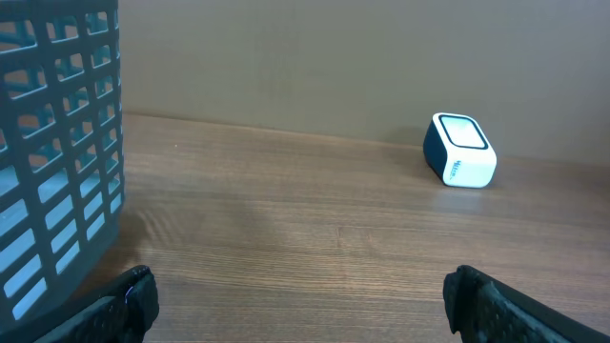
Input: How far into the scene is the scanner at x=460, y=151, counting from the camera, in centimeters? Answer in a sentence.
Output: The distance from the camera to the scanner at x=460, y=151 comes out to 49.9 cm.
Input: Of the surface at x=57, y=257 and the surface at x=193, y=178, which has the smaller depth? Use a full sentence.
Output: Checking the surface at x=57, y=257 against the surface at x=193, y=178, the one with less depth is the surface at x=57, y=257.
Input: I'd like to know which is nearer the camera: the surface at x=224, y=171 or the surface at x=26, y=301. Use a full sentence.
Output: In the comparison between the surface at x=224, y=171 and the surface at x=26, y=301, the closer to the camera is the surface at x=26, y=301.
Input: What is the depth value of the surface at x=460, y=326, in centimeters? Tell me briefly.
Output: The surface at x=460, y=326 is at a depth of 9.1 cm.
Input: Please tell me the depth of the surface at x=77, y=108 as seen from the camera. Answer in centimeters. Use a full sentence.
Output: Relative to the camera, the surface at x=77, y=108 sits at a depth of 23.0 cm.
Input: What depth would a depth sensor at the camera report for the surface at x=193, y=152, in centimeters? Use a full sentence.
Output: From the lens, the surface at x=193, y=152 is about 50.0 cm away.
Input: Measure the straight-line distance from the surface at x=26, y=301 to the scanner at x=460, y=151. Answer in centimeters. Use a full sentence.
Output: The 3D distance between the surface at x=26, y=301 and the scanner at x=460, y=151 comes to 54.0 cm.
